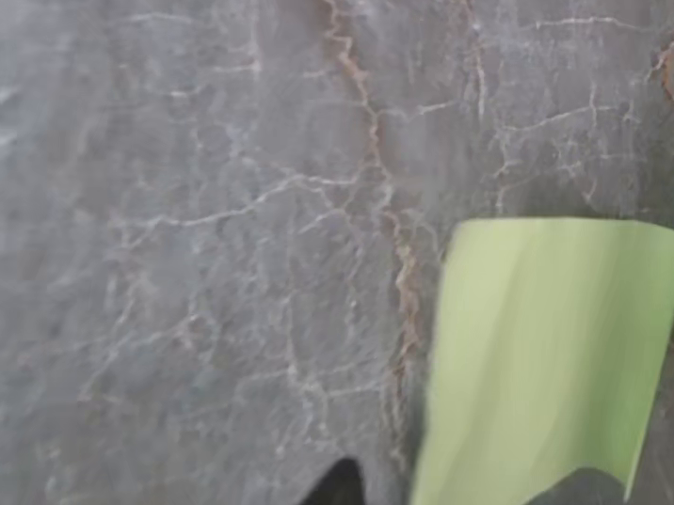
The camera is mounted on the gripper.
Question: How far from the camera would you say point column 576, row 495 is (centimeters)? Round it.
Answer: About 14 cm

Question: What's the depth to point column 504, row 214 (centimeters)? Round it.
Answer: About 13 cm

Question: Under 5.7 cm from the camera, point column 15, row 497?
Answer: No

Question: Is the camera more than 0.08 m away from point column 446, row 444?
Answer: Yes

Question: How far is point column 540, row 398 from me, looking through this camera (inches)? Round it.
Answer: About 5 in

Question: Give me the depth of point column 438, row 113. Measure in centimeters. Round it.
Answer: About 12 cm

